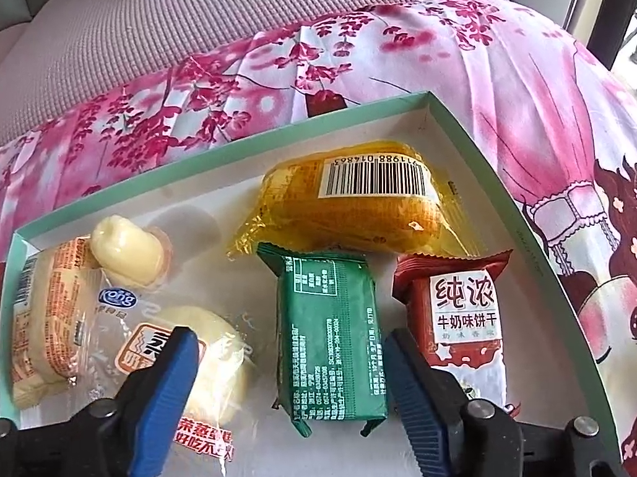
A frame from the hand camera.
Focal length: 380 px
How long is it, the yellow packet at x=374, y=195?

Approx. 9.4 centimeters.

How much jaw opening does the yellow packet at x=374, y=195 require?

Approx. 4.8 centimeters.

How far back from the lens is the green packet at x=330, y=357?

Approx. 14.1 centimeters.

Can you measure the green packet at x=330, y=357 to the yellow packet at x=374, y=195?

Approx. 6.8 centimeters.

